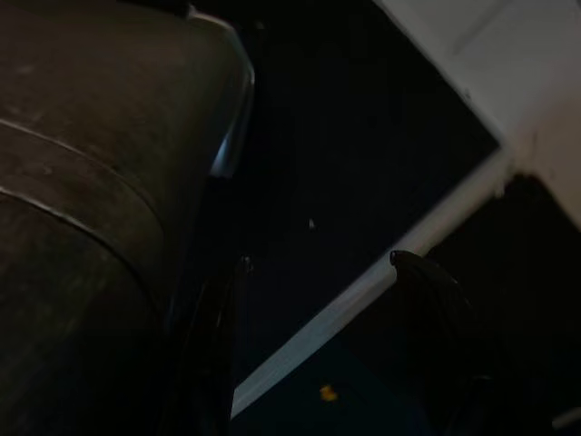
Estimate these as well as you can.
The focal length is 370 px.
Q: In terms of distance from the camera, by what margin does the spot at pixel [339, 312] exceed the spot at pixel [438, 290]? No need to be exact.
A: 20 inches
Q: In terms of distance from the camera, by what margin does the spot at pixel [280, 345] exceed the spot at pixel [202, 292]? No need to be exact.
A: 21 inches
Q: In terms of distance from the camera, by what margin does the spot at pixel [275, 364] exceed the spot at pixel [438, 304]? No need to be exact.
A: 22 inches
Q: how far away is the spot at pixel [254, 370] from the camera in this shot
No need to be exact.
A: 25 inches
